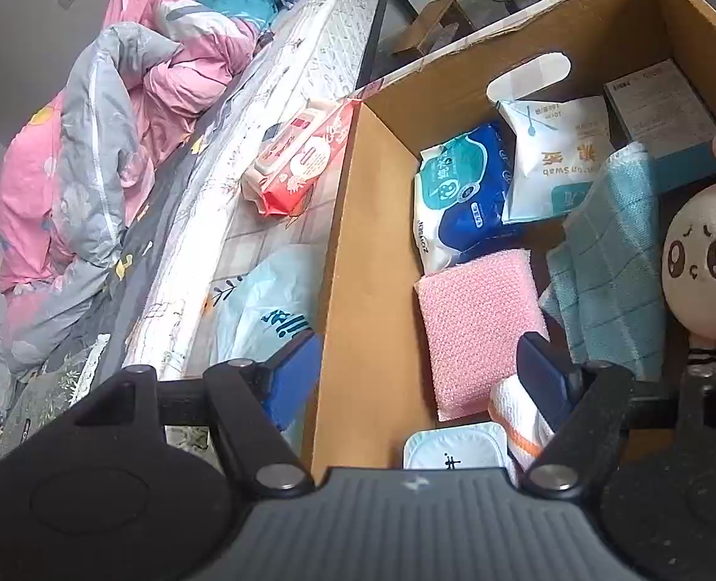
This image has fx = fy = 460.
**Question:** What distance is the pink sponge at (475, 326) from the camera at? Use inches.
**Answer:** 12.2 in

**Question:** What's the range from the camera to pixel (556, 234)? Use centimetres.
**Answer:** 32.0 cm

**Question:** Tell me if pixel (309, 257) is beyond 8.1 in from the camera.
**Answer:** Yes

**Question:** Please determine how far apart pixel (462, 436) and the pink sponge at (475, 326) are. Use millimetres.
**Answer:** 88 mm

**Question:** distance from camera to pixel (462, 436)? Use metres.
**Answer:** 0.246 m

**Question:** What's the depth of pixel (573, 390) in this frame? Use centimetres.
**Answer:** 8.8 cm

